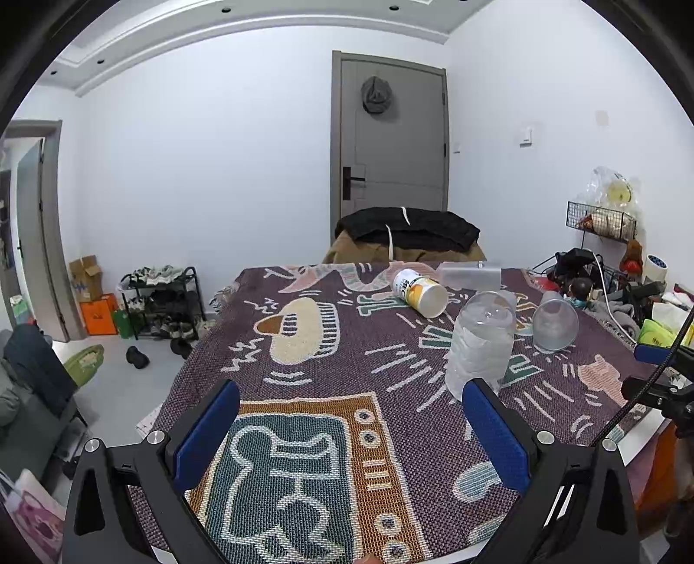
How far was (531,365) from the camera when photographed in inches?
12.63

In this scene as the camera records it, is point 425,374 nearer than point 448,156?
Yes

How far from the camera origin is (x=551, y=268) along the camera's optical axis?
69.9 centimetres

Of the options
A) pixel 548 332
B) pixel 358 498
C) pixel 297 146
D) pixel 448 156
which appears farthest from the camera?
pixel 448 156

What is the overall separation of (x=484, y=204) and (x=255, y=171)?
152.3cm

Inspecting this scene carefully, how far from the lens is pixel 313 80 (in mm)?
1385

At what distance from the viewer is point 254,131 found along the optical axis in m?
1.48

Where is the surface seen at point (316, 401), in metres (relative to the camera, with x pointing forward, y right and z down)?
(0.277, -0.036, 0.110)

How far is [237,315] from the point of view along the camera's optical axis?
16.71 inches

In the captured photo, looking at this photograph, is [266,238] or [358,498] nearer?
[358,498]

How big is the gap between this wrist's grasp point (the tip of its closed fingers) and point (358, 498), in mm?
130

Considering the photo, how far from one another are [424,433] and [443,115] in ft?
7.13

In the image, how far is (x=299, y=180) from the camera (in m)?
1.68

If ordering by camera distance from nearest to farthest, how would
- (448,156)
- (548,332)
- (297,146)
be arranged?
(548,332)
(297,146)
(448,156)

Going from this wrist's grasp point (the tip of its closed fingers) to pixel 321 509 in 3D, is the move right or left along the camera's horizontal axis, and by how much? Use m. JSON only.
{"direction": "left", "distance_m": 0.021}

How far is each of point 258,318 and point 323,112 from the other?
169.4 centimetres

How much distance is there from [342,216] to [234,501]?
1.83m

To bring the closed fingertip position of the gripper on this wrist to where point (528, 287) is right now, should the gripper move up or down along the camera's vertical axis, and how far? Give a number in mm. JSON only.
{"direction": "up", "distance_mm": 74}

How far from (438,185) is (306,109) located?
3.718ft

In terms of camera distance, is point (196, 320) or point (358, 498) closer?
point (358, 498)

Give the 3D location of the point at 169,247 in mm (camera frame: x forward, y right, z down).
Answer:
(1675, -1375, -408)

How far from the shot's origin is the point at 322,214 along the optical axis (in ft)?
5.91

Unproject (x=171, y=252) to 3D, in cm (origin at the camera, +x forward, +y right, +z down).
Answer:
(169.1, -135.6, -37.5)

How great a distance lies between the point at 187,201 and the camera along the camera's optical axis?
62.05 inches

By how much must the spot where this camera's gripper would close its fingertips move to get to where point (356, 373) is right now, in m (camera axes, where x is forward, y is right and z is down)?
(0.195, 0.009, 0.056)

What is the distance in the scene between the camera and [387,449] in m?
0.22

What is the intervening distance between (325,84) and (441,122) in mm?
917
